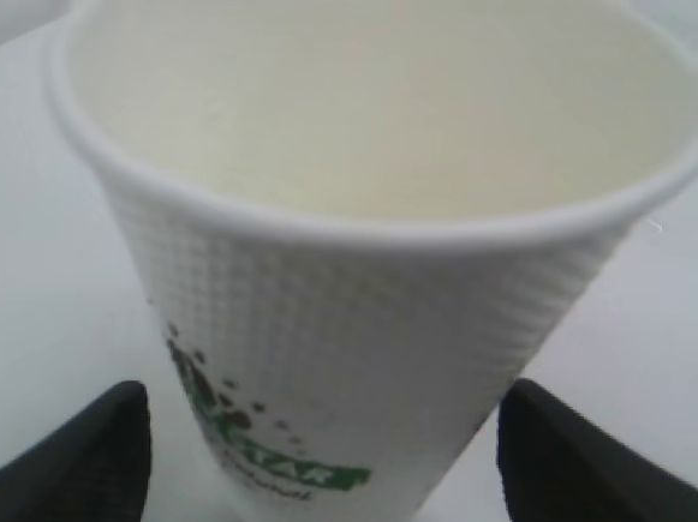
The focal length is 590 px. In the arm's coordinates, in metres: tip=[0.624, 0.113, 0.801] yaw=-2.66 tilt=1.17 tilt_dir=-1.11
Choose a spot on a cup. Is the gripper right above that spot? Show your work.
Cup: pixel (374, 289)
Going straight down, the gripper lands at: (314, 515)
Offset right in the picture ≈ 0.002 m
Offset up in the picture ≈ -0.018 m (measured in the arm's xy plane; from this camera angle, the point appears above the landing spot)
Picture right, in the arm's axes = (cos(yaw), sin(yaw)) = (cos(-2.66), sin(-2.66)) = (-0.886, -0.463)
Picture up, in the arm's axes = (-sin(yaw), cos(yaw)) = (0.463, -0.886)
Move = offset right · picture right + offset up · picture up = 0.002 · (-0.886, -0.463) + (-0.018) · (0.463, -0.886) = (-0.010, 0.015) m
New position = tip + move = (0.624, 0.113) + (-0.010, 0.015) = (0.614, 0.128) m
Distance to move = √((-0.010)² + 0.015²) = 0.018 m
Lined up (within 0.02 m)? 0.018 < 0.02, so yes
